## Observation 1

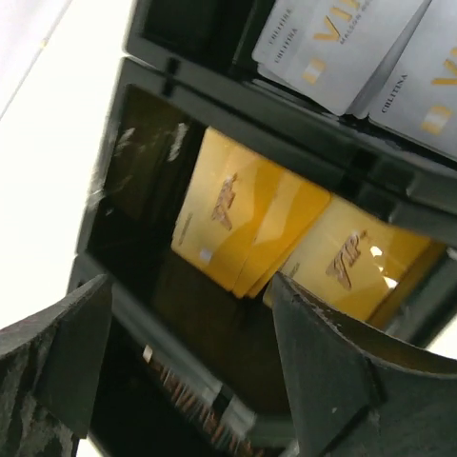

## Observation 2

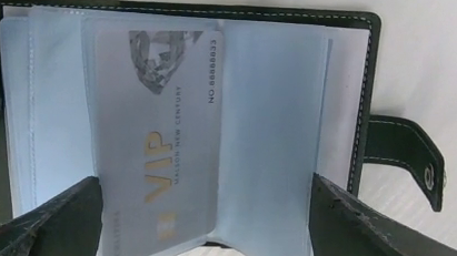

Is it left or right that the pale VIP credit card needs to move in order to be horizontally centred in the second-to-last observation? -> left
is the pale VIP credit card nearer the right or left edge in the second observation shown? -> left
